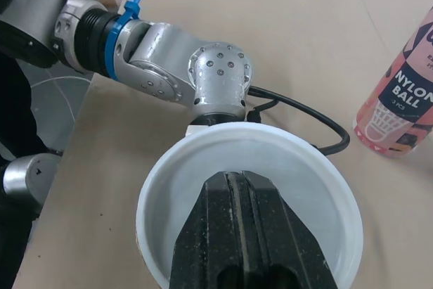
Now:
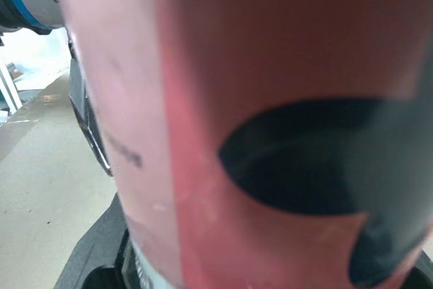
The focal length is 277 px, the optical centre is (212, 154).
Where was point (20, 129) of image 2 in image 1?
[96, 120]
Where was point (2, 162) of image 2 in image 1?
[95, 151]
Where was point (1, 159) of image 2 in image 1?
[94, 148]
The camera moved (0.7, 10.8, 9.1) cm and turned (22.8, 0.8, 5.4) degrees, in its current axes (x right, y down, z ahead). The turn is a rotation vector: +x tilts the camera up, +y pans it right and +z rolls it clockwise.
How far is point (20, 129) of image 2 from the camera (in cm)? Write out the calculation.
Match in image 1: (96, 120)
Lens distortion: small
With the camera's turn undone = (96, 120) rotated by (-22.8, -0.8, -5.4) degrees = (89, 244)
Shift in y = 244 - 129 = 115 px
Pixels from centre = 244 - 154 = 90 px
Depth = (focal length * move down - pixels from centre * move ahead) / shift = (277 * 10.8 - 90 * 9.1) / 115 = (2991.6 - 819) / 115 = 2172.6 / 115 = 18.9 cm
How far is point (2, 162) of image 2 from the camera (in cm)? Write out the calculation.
Match in image 1: (95, 151)
Lens distortion: small
With the camera's turn undone = (95, 151) rotated by (-22.8, -0.8, -5.4) degrees = (86, 280)
Shift in y = 280 - 162 = 118 px
Pixels from centre = 280 - 154 = 126 px
Depth = (focal length * move down - pixels from centre * move ahead) / shift = (277 * 10.8 - 126 * 9.1) / 118 = (2991.6 - 1146.6) / 118 = 1845 / 118 = 15.6 cm
